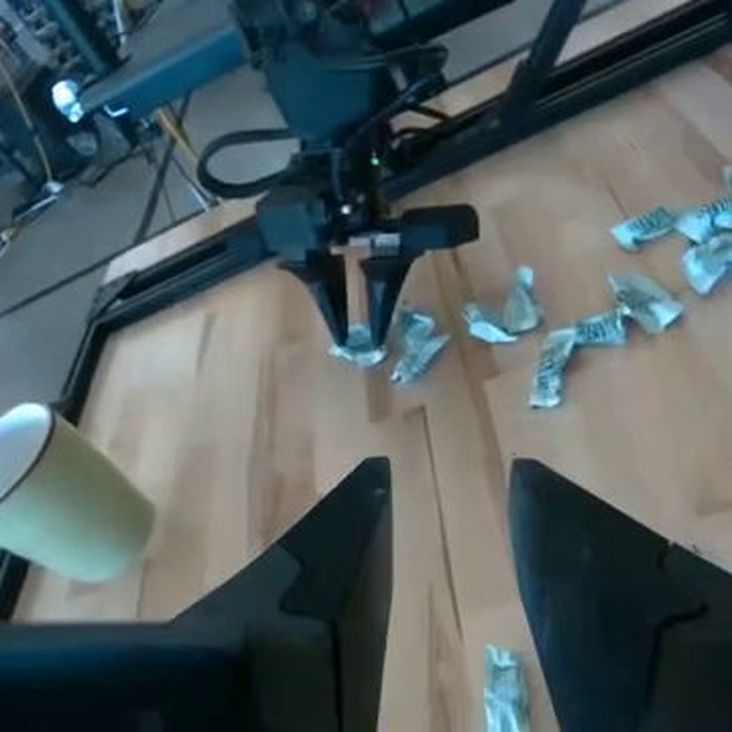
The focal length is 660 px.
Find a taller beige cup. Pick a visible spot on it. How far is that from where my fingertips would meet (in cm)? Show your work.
Where the fingertips would meet: at (453, 487), depth ≈ 11.0 cm
Taller beige cup: at (35, 491), depth ≈ 42.1 cm
Forward = object depth − fingertip depth = 42.1 − 11.0 = 31.1 cm
Right of the fingertips ≈ -23.9 cm
Down from the fingertips ≈ 5.7 cm
Distance = √(forward² + right² + down²) = √(31.1² + (-23.9)² + 5.7²) = 39.6 cm
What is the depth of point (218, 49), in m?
0.87
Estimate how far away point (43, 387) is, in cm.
262.2
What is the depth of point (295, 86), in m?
0.38
